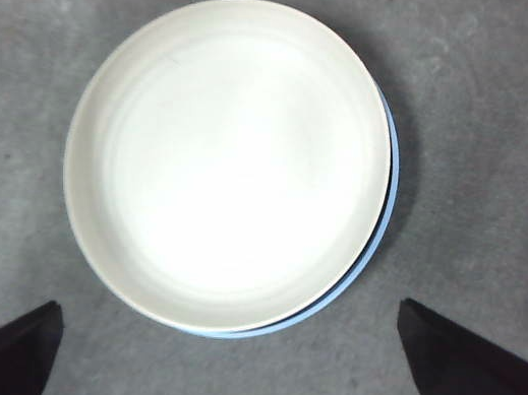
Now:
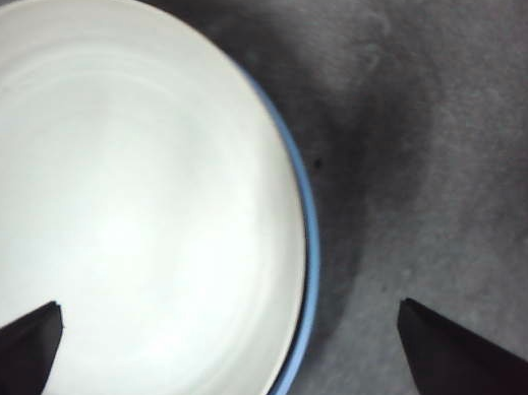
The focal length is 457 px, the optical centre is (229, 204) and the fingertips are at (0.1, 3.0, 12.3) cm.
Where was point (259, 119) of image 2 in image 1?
[374, 101]
